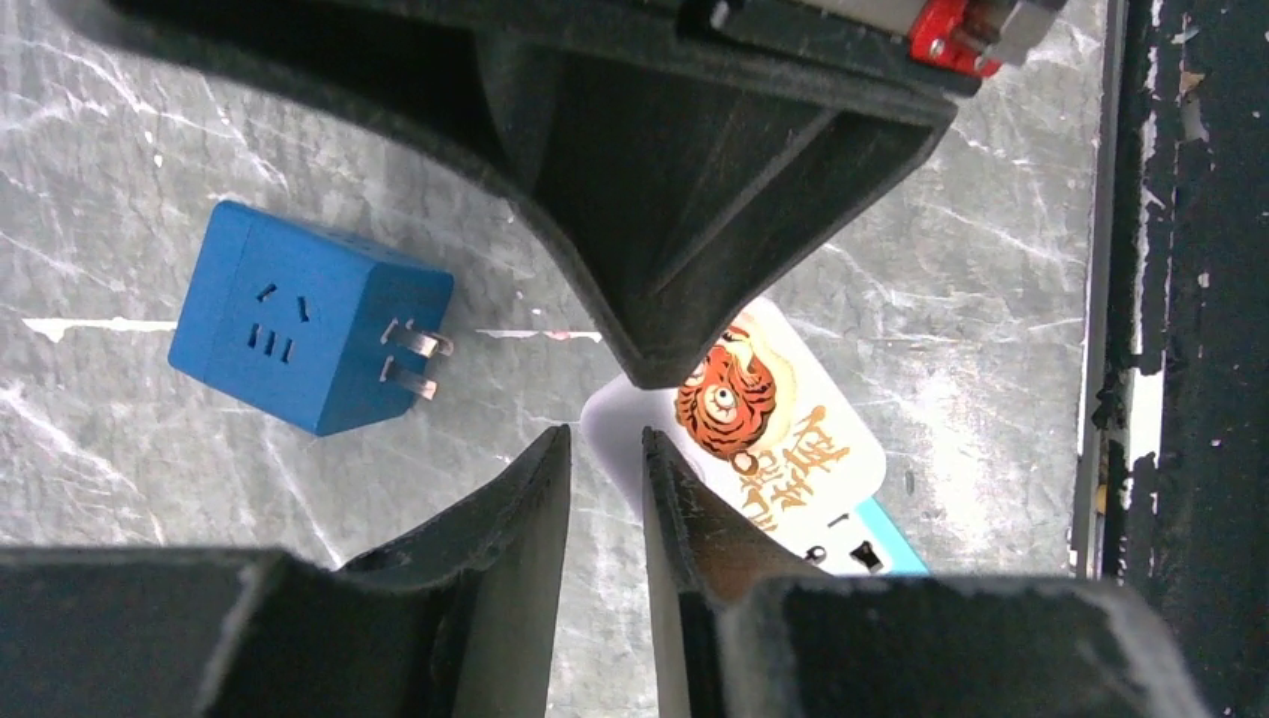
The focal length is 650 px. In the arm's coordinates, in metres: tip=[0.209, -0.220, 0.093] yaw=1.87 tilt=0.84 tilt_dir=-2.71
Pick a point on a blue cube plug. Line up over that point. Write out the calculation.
Blue cube plug: at (315, 307)
Going straight down, the gripper lands at: (609, 435)
Error right in the image ≈ -0.097 m
Error up in the image ≈ 0.031 m
Image right, in the arm's axes = (cos(yaw), sin(yaw)) = (cos(1.87), sin(1.87)) = (-0.295, 0.956)
Image up, in the arm's axes = (-sin(yaw), cos(yaw)) = (-0.956, -0.295)
Move = error right × image right + error up × image up = -0.097 × (-0.295, 0.956) + 0.031 × (-0.956, -0.295) = (-0.001, -0.102) m
New position = tip + move = (0.209, -0.220) + (-0.001, -0.102) = (0.208, -0.322) m
Length of the move = √((-0.001)² + (-0.102)²) = 0.102 m
Lined up to begin with (within 0.02 m)? 0.102 ≥ 0.02, so no
